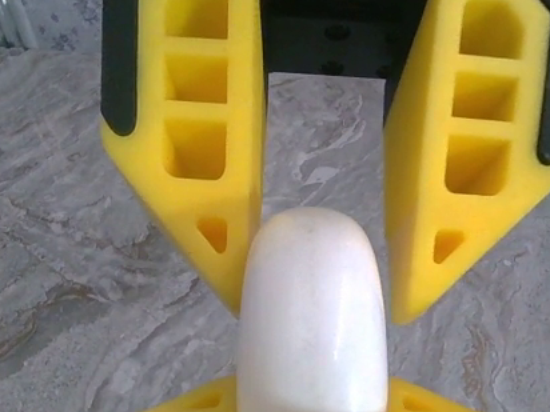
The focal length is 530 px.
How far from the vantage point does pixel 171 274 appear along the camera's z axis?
377mm

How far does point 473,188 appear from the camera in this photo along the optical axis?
99 mm

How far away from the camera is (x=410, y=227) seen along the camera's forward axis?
0.091 m

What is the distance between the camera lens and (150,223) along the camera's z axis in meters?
0.421

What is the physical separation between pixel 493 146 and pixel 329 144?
0.411 metres

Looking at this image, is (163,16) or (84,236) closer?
(163,16)

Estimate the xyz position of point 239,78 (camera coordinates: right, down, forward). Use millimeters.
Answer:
(-6, -21, 89)

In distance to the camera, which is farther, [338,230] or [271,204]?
[271,204]

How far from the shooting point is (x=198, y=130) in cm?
9.1

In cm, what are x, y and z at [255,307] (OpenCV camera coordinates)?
(-0.3, 1.3, 6.9)

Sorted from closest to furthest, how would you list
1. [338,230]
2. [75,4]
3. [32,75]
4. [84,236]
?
[338,230]
[84,236]
[32,75]
[75,4]

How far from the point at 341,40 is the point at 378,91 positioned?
0.458 meters

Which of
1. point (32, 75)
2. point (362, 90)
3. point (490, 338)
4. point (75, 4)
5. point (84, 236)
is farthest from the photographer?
point (75, 4)

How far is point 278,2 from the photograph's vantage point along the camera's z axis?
0.130 m

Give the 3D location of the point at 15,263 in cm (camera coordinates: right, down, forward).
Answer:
(-19.2, 4.3, 39.5)

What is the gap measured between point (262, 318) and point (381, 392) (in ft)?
0.058

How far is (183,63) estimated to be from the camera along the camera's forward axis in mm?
91

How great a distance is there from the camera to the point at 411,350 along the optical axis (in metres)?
0.314

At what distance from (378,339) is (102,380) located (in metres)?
0.284

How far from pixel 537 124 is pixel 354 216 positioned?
0.330 metres

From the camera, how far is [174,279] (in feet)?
1.224

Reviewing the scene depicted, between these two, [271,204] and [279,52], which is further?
[271,204]

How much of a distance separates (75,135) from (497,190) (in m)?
0.511
